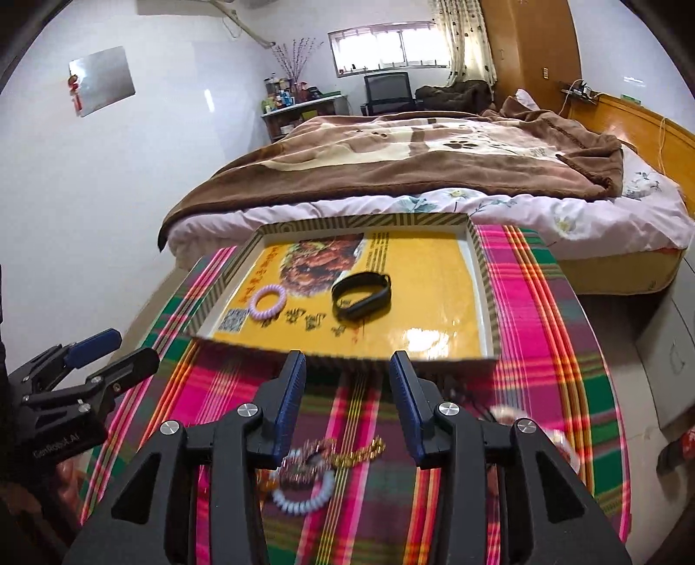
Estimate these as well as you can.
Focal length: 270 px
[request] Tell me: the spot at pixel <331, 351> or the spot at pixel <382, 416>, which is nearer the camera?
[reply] The spot at pixel <382, 416>
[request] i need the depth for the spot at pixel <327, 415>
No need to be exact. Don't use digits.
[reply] Twenty-one centimetres
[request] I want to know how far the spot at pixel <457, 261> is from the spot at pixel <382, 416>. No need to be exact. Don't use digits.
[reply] Twenty-one centimetres
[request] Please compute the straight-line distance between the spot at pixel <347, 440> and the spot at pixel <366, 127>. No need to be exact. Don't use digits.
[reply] One hundred forty centimetres
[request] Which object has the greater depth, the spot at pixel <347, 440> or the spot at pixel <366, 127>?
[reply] The spot at pixel <366, 127>
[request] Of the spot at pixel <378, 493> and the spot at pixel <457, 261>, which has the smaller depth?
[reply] The spot at pixel <378, 493>
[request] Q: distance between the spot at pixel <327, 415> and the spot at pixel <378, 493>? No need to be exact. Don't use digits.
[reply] Eight centimetres
